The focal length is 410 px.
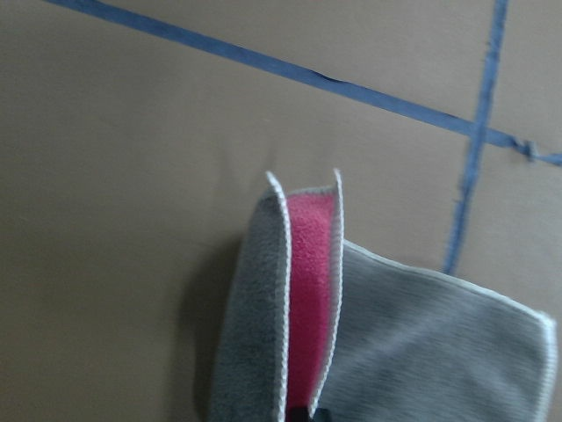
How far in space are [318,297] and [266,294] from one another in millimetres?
22

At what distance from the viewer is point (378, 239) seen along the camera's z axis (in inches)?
9.32

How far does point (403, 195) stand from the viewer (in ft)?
0.801

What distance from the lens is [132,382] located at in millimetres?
207

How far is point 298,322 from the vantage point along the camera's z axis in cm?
16.5

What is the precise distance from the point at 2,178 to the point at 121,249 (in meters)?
0.073

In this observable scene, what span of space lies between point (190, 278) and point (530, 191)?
0.214 meters

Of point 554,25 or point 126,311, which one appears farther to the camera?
point 554,25

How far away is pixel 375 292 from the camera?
228 millimetres

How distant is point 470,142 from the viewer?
25.6cm

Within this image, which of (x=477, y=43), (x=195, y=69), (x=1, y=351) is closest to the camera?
(x=1, y=351)

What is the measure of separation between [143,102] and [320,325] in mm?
159

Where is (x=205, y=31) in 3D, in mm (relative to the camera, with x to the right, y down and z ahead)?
(-46, -109, 246)

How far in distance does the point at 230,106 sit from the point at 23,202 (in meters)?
0.123

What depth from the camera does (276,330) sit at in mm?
165

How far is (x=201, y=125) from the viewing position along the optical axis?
0.235 m

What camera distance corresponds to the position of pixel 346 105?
249 mm

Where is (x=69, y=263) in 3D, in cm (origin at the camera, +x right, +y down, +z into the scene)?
(-11.0, 2.6, 21.3)

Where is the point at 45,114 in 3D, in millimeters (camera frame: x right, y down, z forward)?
(-130, -54, 225)

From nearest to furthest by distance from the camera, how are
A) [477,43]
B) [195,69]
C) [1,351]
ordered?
1. [1,351]
2. [195,69]
3. [477,43]

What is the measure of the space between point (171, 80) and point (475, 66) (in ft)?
0.636

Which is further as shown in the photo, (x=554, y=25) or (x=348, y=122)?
(x=554, y=25)
